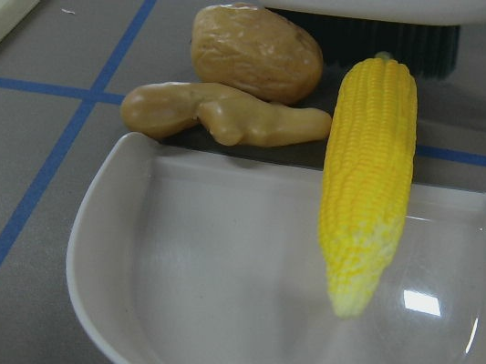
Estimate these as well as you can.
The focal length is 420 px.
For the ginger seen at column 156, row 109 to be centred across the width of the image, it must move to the right.
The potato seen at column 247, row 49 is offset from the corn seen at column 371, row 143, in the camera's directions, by 6.9 centimetres to the left, 6.7 centimetres up and 4.1 centimetres forward.
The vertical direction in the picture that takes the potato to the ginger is down.
